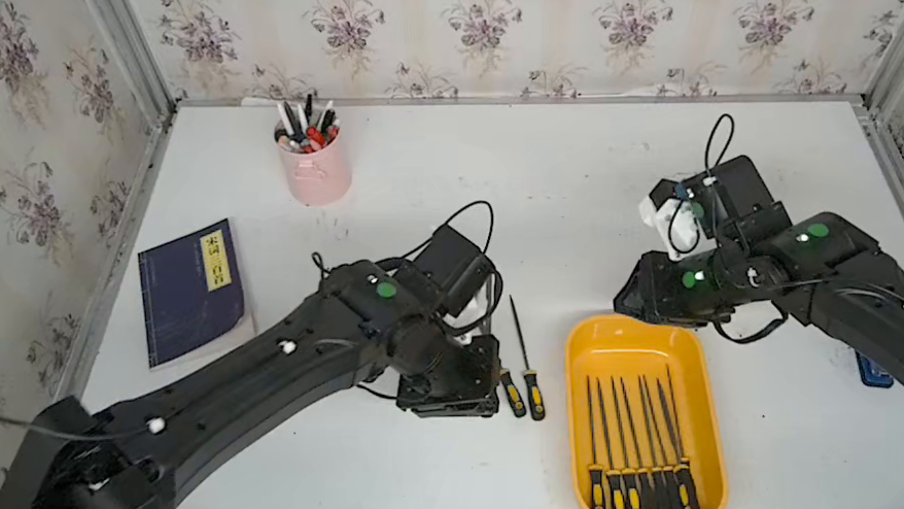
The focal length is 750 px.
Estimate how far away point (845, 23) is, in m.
1.167
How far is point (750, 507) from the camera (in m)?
0.837
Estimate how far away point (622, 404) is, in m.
0.902
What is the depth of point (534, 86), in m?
1.254
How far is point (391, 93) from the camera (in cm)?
125.3
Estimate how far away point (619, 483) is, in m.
0.838
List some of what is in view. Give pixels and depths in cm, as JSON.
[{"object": "pink pen cup", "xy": [321, 176], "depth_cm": 103.8}, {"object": "dark blue notebook", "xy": [190, 281], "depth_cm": 100.2}, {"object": "pens in cup", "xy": [303, 130], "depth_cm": 106.3}]
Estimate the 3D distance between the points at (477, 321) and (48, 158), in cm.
64.3
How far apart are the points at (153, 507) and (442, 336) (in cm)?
30.5
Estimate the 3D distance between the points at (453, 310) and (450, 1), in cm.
60.6
